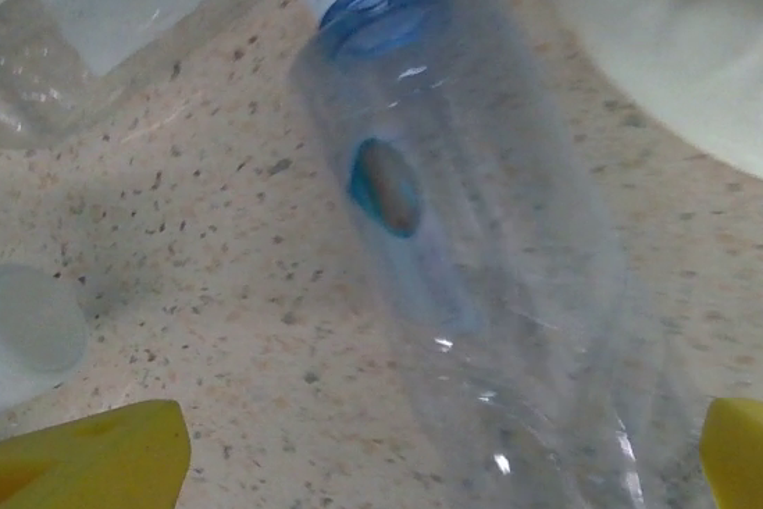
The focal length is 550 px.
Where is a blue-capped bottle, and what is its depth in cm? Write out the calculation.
Position in the image: (492, 251)
Edge pixels: (377, 283), (597, 201)
Apparent span = sqrt((597 - 377)**2 + (283 - 201)**2) = 235 px
Actual span ~ 6.5 cm
Distance = focal length * actual span / apparent span = 550 * 6.5 / 235 = 15.2 cm
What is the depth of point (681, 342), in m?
0.14
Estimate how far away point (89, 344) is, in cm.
15.9
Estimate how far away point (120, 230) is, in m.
0.16
